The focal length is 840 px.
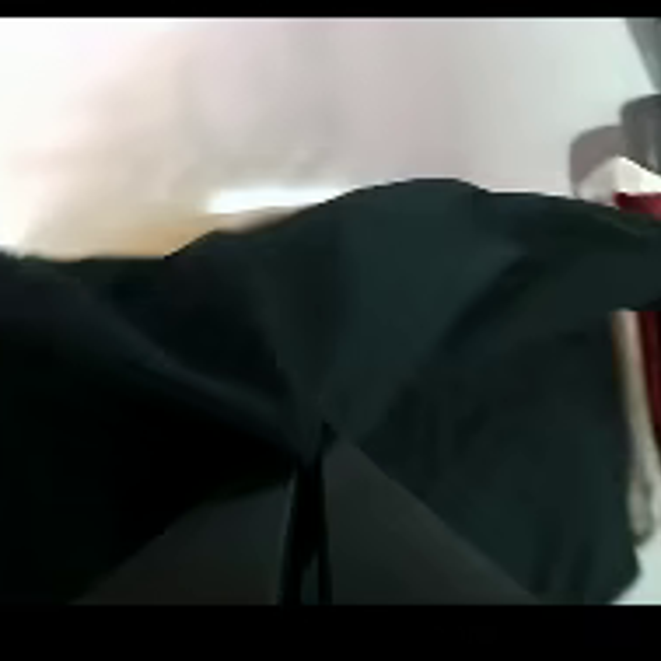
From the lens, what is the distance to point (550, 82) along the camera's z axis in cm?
65.5

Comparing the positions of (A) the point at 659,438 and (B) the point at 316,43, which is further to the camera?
(A) the point at 659,438

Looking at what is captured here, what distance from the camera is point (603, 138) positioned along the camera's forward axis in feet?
2.482

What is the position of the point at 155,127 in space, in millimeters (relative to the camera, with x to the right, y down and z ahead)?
(-67, -77, 317)

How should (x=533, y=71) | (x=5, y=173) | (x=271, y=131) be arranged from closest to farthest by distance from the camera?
(x=5, y=173), (x=271, y=131), (x=533, y=71)

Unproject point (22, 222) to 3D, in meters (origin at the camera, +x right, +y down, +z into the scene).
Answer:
(-0.100, -0.035, 0.270)

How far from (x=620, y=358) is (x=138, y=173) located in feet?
1.853

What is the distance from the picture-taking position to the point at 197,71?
0.337 metres

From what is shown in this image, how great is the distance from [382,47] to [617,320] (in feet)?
1.319

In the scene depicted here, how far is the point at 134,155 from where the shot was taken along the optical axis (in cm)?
30.8

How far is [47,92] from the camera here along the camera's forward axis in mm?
279

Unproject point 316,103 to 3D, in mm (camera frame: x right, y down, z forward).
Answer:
(-7, -110, 403)

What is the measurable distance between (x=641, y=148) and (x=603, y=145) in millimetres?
124

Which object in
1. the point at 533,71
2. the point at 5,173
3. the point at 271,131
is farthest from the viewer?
the point at 533,71

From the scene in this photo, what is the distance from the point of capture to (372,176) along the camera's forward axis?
17.31 inches

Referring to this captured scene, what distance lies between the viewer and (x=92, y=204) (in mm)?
292

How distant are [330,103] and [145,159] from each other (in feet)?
0.429

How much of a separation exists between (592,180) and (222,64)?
465mm

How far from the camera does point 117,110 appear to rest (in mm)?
302

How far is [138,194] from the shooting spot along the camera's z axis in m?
0.309

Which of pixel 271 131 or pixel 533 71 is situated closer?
pixel 271 131

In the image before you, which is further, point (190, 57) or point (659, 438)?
point (659, 438)

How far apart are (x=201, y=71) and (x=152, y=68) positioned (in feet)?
0.089
